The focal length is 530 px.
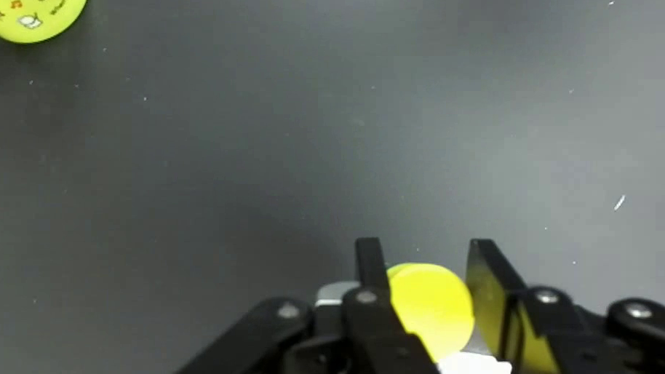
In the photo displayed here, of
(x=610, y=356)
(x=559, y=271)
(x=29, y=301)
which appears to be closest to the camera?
(x=610, y=356)

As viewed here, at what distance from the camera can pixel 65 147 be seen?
36.9 cm

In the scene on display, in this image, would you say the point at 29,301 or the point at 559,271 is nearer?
the point at 559,271

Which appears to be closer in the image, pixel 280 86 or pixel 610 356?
pixel 610 356

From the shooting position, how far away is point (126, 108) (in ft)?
1.216

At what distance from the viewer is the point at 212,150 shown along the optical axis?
1.176 ft

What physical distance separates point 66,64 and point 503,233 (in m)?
0.319

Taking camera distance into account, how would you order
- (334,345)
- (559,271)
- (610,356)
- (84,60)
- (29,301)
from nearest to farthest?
(610,356)
(334,345)
(559,271)
(29,301)
(84,60)

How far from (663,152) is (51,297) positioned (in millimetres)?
400

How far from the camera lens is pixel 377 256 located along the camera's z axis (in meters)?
0.154

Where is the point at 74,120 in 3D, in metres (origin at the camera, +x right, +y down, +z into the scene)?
(-0.178, -0.046, 0.372)

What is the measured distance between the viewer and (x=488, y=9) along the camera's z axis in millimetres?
361

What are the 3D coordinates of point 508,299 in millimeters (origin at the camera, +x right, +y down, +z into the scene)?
(44, 28, 132)

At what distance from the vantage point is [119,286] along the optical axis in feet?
1.132

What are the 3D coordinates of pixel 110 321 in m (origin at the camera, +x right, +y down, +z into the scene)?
(-0.144, 0.087, 0.341)

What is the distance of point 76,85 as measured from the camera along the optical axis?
14.87 inches

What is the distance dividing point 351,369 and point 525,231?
0.798 feet

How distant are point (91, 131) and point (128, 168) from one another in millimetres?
39

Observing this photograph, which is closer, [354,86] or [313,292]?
[313,292]

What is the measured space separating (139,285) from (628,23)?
358 millimetres

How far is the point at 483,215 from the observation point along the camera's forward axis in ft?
1.092

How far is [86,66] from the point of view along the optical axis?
1.247 feet

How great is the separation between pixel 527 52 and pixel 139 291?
29.6 cm
